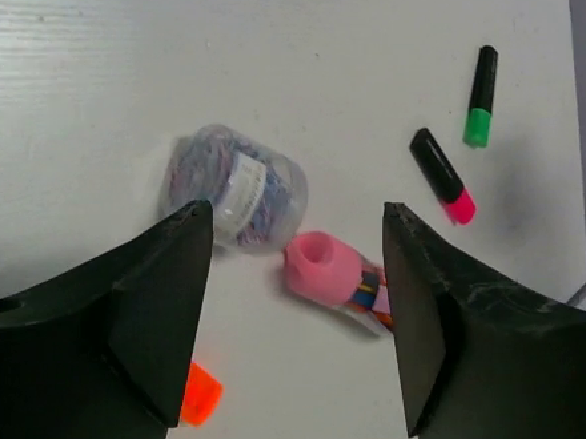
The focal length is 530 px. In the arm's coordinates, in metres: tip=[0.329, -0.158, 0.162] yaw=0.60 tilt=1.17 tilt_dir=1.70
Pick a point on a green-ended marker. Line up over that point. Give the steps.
Green-ended marker: at (478, 123)
Going straight down, the gripper lands at: (81, 205)
Offset right in the image ≈ 0.369 m
Offset up in the image ≈ 0.075 m
Image right, in the arm's axes = (cos(yaw), sin(yaw)) = (cos(0.60), sin(0.60)) = (0.825, 0.565)
Image up, in the arm's axes = (-sin(yaw), cos(yaw)) = (-0.565, 0.825)
Move = offset right × image right + offset up × image up = 0.369 × (0.825, 0.565) + 0.075 × (-0.565, 0.825) = (0.262, 0.270) m
New position = tip + move = (0.329, -0.158) + (0.262, 0.270) = (0.591, 0.112) m
Distance to move = √(0.262² + 0.270²) = 0.376 m
Lined up to begin with (within 0.02 m)? 0.376 ≥ 0.02, so no
